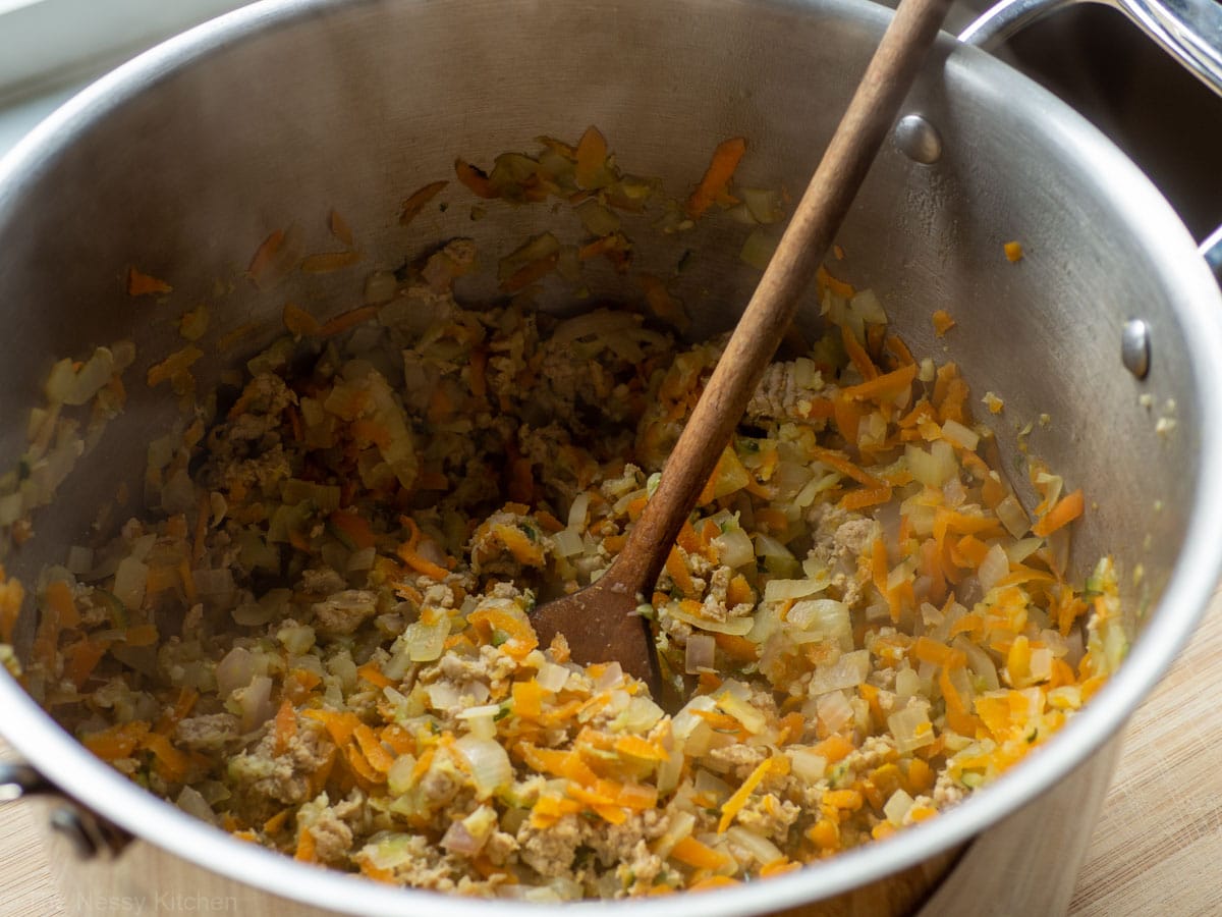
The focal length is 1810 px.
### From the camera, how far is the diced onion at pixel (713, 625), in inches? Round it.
approximately 15 in

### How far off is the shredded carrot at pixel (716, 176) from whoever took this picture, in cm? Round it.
approximately 40 cm

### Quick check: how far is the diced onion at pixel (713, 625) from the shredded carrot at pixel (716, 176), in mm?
approximately 98 mm

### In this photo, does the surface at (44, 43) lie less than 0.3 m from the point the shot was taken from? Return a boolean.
false

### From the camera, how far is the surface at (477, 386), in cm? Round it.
approximately 42 cm

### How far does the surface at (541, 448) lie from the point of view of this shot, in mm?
approximately 419 mm

